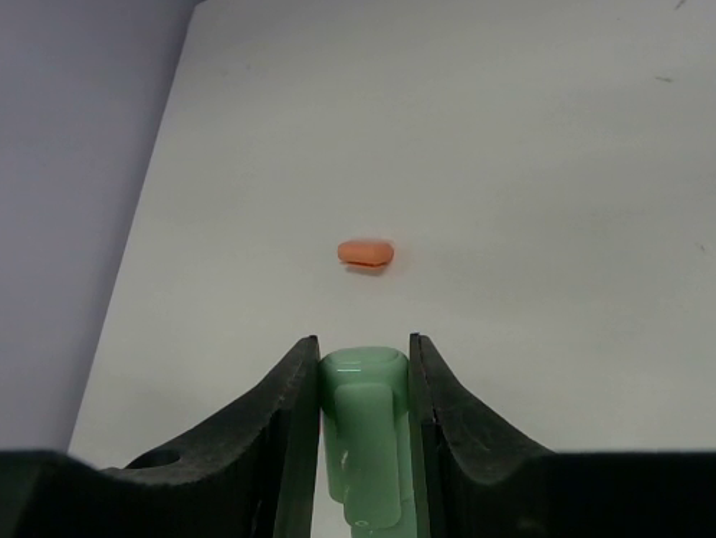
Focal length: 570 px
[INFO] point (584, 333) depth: 0.315 m
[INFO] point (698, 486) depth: 0.031 m
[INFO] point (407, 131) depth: 0.459 m
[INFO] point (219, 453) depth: 0.078 m
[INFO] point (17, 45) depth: 0.675 m
